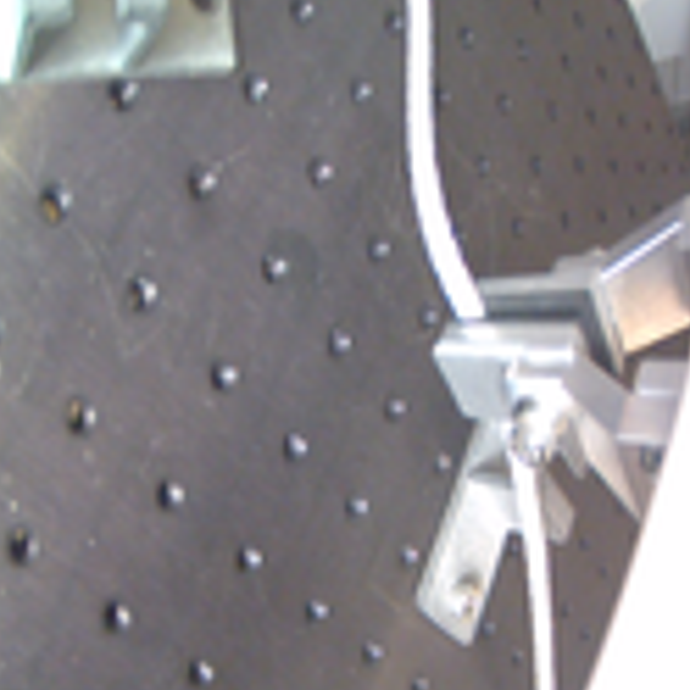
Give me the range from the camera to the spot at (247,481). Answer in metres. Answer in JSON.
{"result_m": 0.146}
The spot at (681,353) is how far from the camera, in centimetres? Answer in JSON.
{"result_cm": 31.3}
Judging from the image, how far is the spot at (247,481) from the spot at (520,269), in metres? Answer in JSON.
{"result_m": 0.122}
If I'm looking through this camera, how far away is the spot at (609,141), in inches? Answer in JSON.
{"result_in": 10.3}
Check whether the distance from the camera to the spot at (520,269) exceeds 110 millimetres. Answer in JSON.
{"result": true}
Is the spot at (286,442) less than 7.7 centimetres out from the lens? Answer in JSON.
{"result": false}
